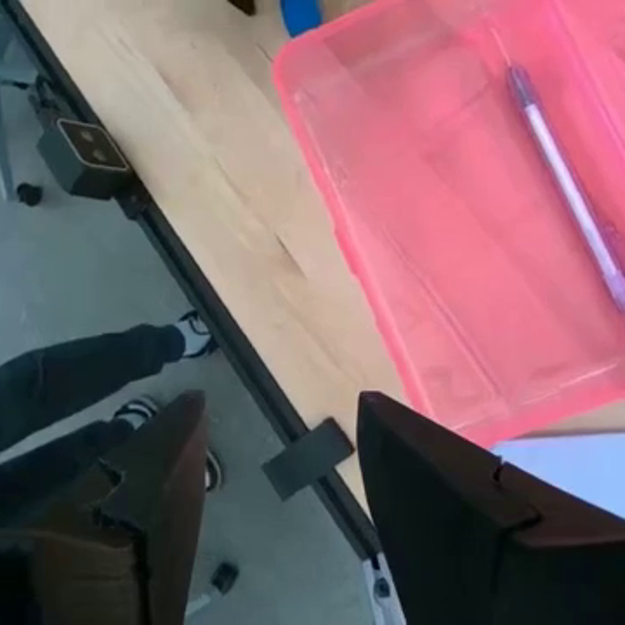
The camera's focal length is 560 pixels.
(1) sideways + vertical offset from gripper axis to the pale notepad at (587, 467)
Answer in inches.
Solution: right: 6.5 / down: 4.4
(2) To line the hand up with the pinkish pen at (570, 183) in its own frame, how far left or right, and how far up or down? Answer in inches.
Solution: right: 5.9 / up: 0.8
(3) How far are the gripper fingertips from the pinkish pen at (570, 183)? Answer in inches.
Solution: 9.2
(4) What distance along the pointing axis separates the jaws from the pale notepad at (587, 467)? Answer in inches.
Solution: 5.3
